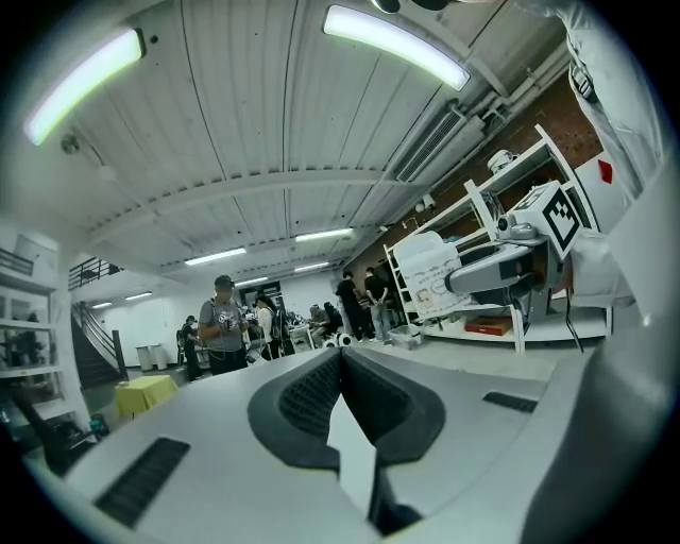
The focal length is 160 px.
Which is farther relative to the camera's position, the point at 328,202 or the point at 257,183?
the point at 328,202

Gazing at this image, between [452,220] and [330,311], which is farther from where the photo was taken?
[330,311]

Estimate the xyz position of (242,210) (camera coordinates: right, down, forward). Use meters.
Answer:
(-1.638, -0.960, 2.455)

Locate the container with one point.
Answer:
[429,275]

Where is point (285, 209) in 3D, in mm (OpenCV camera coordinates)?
(-989, -1064, 2840)

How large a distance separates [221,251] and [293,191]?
178.4 cm

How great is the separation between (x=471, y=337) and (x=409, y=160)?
9.186 ft

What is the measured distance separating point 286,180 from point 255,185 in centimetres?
41.0

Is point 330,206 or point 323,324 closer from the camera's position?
point 330,206

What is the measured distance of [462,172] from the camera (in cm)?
207.0

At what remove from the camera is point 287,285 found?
527.1 cm

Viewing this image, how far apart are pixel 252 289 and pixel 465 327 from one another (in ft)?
19.450

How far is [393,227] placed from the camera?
411.3cm

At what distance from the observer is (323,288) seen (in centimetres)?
558.7

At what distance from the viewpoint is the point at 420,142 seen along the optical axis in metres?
1.820

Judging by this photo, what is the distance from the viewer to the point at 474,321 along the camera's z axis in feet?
6.592

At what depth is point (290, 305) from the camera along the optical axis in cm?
516.4

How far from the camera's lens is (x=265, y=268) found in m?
5.155
